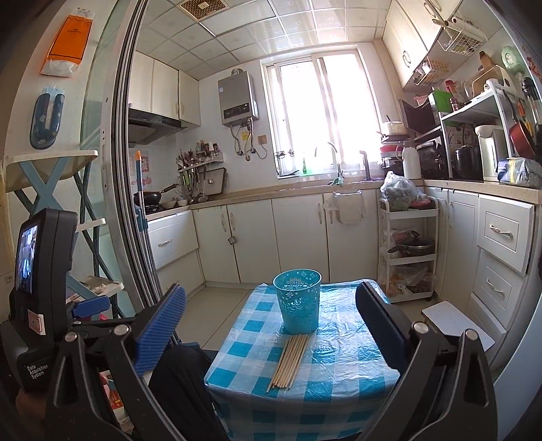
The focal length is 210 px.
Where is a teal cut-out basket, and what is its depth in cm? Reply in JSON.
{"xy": [298, 297], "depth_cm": 48.9}
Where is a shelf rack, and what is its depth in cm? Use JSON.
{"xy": [388, 216], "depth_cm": 102.8}
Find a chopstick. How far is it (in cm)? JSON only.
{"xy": [288, 363], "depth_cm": 41.1}
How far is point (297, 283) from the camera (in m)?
0.605
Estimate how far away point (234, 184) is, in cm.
206.7
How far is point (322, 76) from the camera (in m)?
1.666
